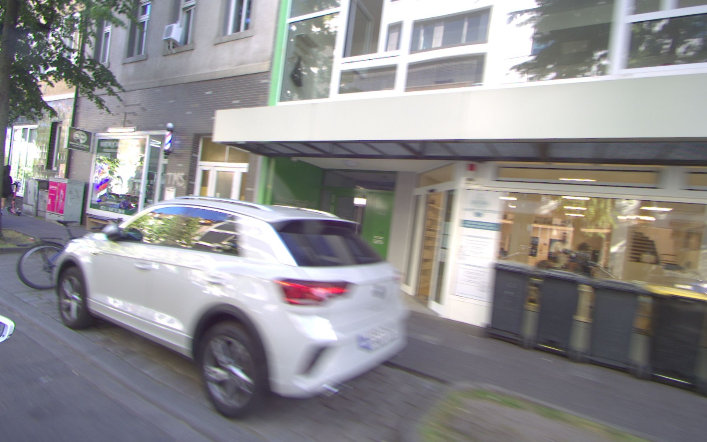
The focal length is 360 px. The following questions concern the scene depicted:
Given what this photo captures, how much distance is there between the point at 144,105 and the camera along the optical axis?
11.1 m

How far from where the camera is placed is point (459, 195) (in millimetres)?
6048

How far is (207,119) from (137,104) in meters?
3.55

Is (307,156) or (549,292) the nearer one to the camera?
(549,292)

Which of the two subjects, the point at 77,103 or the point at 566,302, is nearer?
the point at 566,302

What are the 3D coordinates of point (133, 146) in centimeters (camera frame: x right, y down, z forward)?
(-692, -253, 1133)

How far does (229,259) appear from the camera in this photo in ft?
9.18

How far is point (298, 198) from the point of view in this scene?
9.00 meters

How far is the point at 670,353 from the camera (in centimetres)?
407

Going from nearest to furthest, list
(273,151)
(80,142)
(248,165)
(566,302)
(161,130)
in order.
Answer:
(566,302)
(273,151)
(248,165)
(161,130)
(80,142)

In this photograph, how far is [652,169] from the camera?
4890 mm

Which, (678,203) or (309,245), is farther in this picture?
(678,203)

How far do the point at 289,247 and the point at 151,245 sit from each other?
1579 millimetres

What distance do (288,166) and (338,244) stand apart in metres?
5.94

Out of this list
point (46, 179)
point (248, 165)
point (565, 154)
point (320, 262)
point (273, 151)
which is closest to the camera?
point (320, 262)

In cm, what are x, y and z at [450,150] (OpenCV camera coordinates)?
(157, -126, 595)

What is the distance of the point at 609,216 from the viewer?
1285cm

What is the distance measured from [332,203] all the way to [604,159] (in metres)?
6.13

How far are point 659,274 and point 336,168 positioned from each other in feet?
32.3

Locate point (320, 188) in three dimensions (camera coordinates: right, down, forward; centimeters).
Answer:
(-92, -110, 972)

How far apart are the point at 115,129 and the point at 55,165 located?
208 inches

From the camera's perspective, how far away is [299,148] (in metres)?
7.60

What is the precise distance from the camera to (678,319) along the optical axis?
13.4 ft
